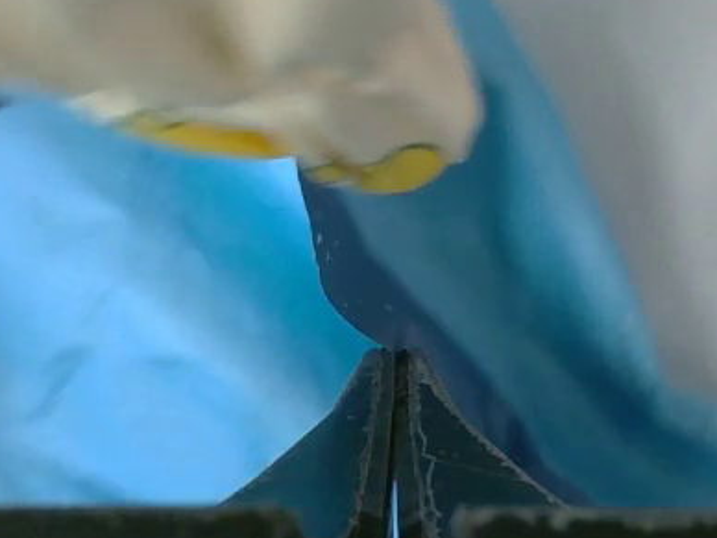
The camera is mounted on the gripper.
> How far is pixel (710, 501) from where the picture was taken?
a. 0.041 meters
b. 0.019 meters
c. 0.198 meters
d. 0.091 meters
c
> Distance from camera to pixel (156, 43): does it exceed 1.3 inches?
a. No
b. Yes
b
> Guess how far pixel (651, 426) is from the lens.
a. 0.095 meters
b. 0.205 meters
b
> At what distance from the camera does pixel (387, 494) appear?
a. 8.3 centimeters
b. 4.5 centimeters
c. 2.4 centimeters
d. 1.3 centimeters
a
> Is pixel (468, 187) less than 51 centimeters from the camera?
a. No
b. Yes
b
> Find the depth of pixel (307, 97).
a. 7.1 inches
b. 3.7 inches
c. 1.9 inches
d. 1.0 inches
b
